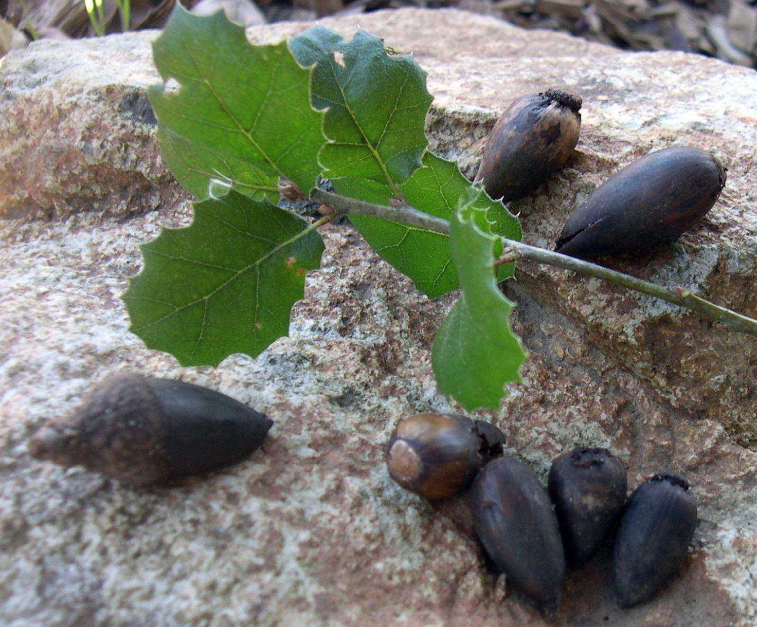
The real-world width of the acorn seen at (151,429) is close to 0.7 inches.
The physical length of the cluster of acorns seen at (540,518) comes to roughly 2.2 inches.
In real life, the acorn seen at (151,429) is about 1.6 inches long.
The longest side of the green oak leaf seen at (475,320) is approximately 1.4 inches.
